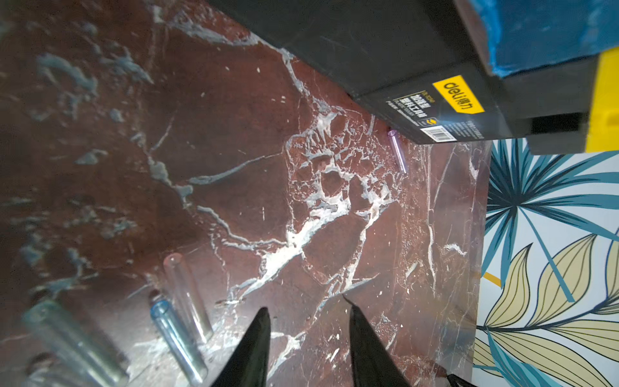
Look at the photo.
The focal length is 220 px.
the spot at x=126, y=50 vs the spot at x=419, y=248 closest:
spot at x=126, y=50
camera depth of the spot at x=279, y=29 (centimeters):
12.2
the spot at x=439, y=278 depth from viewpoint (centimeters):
34.6
